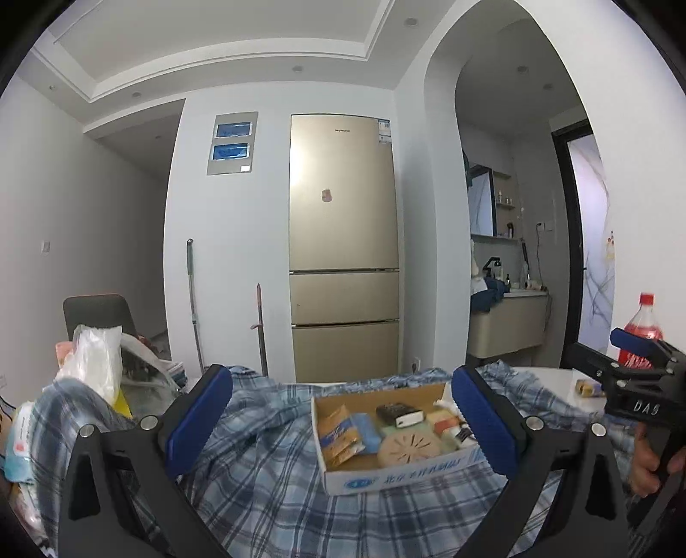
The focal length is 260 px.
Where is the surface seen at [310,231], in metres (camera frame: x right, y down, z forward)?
(-0.147, -0.262, 1.176)

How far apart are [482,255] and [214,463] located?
2.127 m

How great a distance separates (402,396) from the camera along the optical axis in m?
0.413

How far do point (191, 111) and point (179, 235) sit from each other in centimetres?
100.7

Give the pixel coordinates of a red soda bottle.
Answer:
(641,331)

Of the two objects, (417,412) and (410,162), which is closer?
(417,412)

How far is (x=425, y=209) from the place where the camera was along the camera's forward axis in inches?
57.48

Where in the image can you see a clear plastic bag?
[96, 360]

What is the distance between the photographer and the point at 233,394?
1.327 feet

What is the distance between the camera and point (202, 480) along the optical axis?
20.1 cm

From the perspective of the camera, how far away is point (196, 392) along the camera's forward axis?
0.268ft

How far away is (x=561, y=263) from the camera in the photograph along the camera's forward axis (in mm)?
1546

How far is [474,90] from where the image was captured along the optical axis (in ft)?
4.527

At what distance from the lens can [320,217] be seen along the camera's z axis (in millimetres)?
1177

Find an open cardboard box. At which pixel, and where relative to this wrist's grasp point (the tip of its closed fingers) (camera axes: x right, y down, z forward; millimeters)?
[368, 479], offset (26, 160, 89)

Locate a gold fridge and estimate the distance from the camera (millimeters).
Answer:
(343, 240), 1203 millimeters

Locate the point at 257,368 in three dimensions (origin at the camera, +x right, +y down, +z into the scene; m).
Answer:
(-0.578, 0.535, 1.672)

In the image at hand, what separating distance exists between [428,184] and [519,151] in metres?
1.406

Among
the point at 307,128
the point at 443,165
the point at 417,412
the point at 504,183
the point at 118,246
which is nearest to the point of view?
the point at 417,412

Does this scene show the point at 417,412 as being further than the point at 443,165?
No

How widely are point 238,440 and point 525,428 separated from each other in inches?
13.11

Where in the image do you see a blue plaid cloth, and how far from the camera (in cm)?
(265, 480), 22.5 cm

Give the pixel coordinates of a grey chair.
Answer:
(98, 315)
